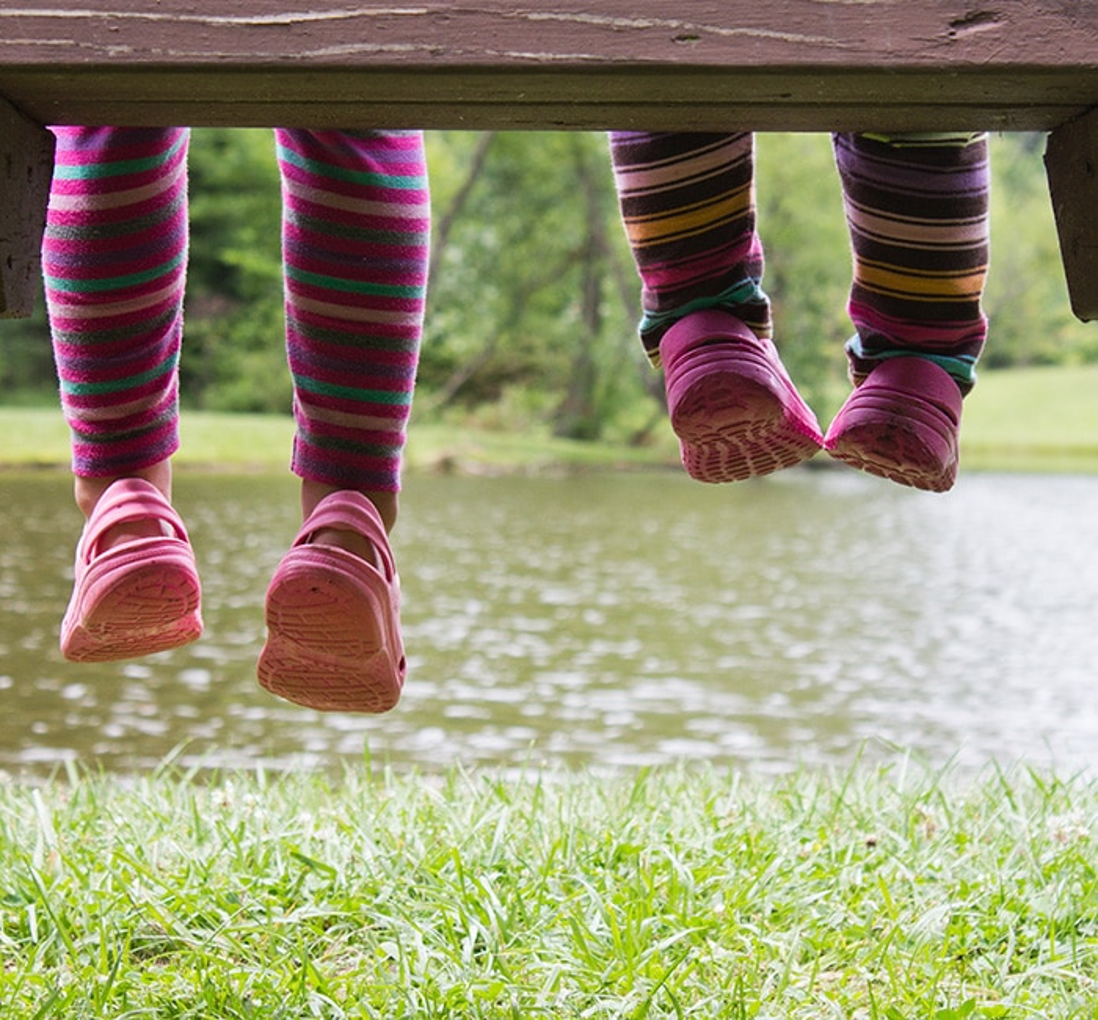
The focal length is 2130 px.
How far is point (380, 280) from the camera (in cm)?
126.5
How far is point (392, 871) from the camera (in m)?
1.526
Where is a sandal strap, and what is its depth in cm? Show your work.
Pixel: (130, 510)
Opposite edges: (88, 518), (171, 506)
Apparent size = sqrt((171 - 88)**2 + (518 - 506)**2) = 84 px
Actual size ~ 5.0 cm
Distance = focal length * actual size / apparent size = 2130 * 5.0 / 84 = 126.8 cm
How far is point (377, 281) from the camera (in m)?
1.264
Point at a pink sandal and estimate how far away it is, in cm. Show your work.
Pixel: (334, 617)
Opposite edges: (331, 710), (341, 491)
Apparent size = sqrt((341 - 331)**2 + (710 - 491)**2) = 219 px
Actual size ~ 12.5 cm
Distance = focal length * actual size / apparent size = 2130 * 12.5 / 219 = 121.6 cm
